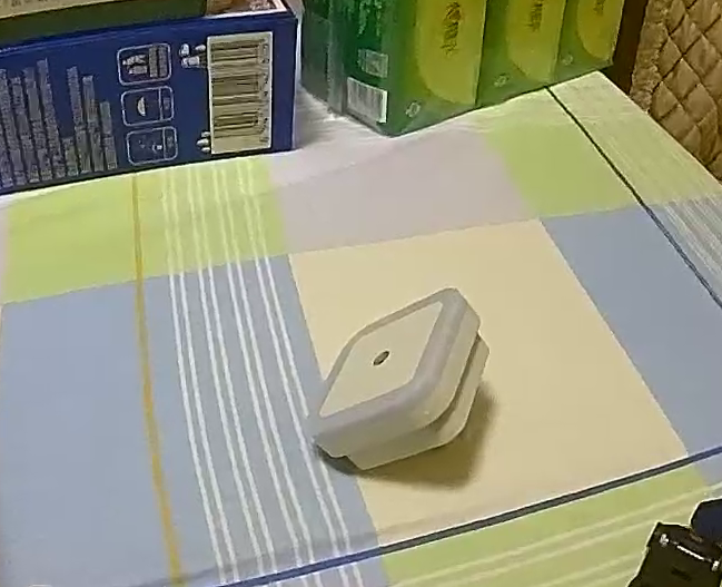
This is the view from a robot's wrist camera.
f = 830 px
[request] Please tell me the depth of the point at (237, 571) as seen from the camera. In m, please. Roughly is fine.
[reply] About 0.28 metres.
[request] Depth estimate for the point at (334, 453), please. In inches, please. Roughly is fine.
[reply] About 12 inches.
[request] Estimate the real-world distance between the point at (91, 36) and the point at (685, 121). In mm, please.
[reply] About 540 millimetres.
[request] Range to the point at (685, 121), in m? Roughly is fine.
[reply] About 0.72 metres.
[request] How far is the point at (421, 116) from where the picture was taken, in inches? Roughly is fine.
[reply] About 21 inches.
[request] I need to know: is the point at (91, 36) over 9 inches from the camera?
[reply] Yes.
